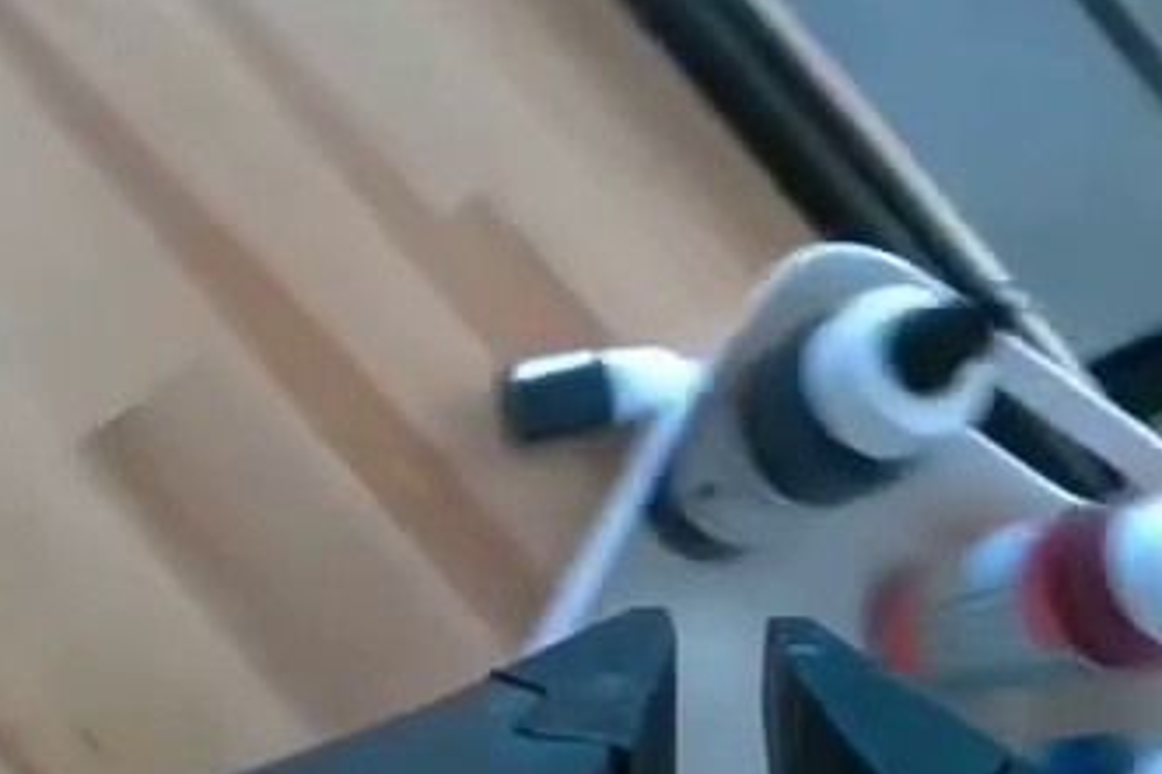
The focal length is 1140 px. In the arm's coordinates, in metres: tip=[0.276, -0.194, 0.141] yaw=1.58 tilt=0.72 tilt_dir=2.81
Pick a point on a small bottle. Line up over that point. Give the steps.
Small bottle: pixel (869, 379)
Where the gripper would land: (477, 753)
Error right in the picture: about 0.047 m
Error up in the picture: about 0.055 m
Picture right, in the arm's axes = (cos(yaw), sin(yaw)) = (cos(1.58), sin(1.58)) = (-0.009, 1.000)
Picture up, in the arm's axes = (-sin(yaw), cos(yaw)) = (-1.000, -0.009)
Move = error right * picture right + error up * picture up = 0.047 * (-0.009, 1.000) + 0.055 * (-1.000, -0.009) = (-0.055, 0.047) m
Target = tip + move = (0.276, -0.194) + (-0.055, 0.047) = (0.221, -0.147) m
Distance to move = sqrt((-0.055)^2 + 0.047^2) = 0.072 m
Lined up before moving (within 0.02 m)? 0.072 >= 0.02, so no
